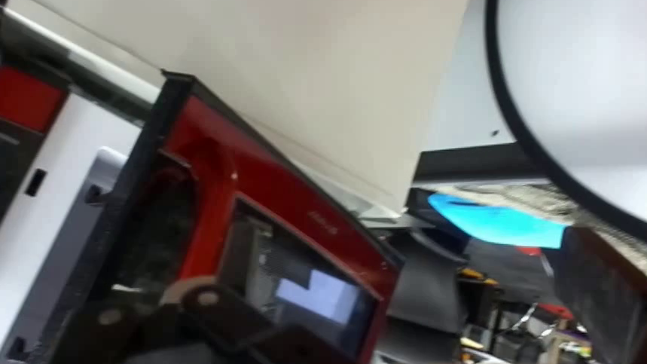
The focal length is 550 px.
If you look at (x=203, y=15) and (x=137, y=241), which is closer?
(x=137, y=241)

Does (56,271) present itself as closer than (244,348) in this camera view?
No

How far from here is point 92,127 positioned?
17.94 inches

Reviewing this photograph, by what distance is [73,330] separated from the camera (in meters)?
0.101

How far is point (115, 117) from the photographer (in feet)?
1.544

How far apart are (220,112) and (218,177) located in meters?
0.051

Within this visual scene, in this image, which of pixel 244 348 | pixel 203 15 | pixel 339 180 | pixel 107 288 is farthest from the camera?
pixel 339 180

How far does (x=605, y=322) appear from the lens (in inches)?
5.40

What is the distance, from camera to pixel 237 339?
0.321ft

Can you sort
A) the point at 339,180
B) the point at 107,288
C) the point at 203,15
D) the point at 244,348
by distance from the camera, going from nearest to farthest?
the point at 244,348, the point at 107,288, the point at 203,15, the point at 339,180

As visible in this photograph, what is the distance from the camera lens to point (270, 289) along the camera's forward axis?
45.8 cm

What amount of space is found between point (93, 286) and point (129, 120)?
0.734ft

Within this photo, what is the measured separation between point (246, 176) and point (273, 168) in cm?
2.9

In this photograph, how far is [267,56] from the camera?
20.81 inches

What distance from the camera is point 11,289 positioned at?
16.59 inches

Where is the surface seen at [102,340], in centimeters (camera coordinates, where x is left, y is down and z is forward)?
(4.0, 2.9, 9.8)

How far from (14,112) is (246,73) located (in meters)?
0.199

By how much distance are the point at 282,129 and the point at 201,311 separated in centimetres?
44.9

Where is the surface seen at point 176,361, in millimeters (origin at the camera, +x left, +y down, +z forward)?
(30, 36, 111)

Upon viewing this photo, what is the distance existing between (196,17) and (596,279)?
1.371 ft

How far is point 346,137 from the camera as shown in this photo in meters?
0.605

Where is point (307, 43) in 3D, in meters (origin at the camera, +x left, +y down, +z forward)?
(0.017, -0.140, 0.557)
